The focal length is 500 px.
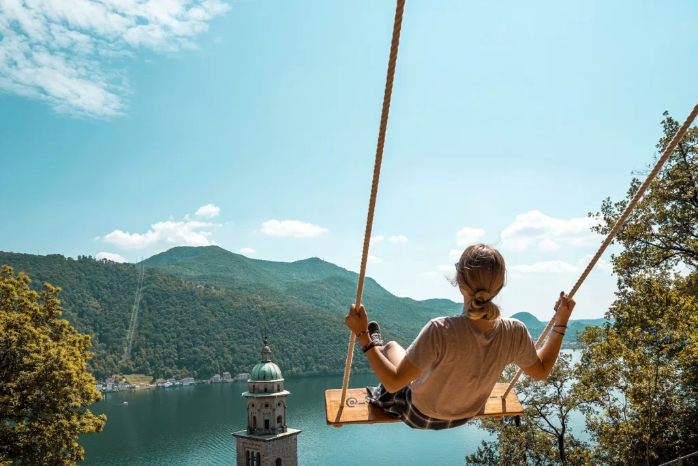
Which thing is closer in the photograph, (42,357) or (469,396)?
(469,396)

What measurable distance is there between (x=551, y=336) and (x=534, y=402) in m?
11.6

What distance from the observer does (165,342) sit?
59906mm

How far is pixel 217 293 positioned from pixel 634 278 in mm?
67672

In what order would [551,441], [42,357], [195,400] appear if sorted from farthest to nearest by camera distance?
[195,400] → [551,441] → [42,357]

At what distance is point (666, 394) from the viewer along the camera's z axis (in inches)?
274

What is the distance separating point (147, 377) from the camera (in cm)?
5544

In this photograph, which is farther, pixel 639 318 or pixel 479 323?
pixel 639 318

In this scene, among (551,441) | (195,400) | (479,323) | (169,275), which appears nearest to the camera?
(479,323)

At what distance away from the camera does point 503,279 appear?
4.80 ft

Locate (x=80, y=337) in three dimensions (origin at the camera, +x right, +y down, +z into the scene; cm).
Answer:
(-474, 184, 875)

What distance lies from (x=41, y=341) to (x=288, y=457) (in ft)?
36.1

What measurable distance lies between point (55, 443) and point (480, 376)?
805 centimetres

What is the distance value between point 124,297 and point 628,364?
6797 centimetres

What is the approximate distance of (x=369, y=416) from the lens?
220 cm

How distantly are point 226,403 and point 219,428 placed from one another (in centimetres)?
835

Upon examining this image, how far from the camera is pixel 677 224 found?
7.82 metres

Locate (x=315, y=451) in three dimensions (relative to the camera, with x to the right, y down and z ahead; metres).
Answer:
(-1.99, 13.10, 29.83)

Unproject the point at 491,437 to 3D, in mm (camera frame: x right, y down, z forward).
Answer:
(8917, 12769, 31016)

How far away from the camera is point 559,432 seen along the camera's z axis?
1247cm

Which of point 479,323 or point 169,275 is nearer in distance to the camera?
point 479,323

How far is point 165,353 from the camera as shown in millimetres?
58531

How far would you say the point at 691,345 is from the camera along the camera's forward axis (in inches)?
230
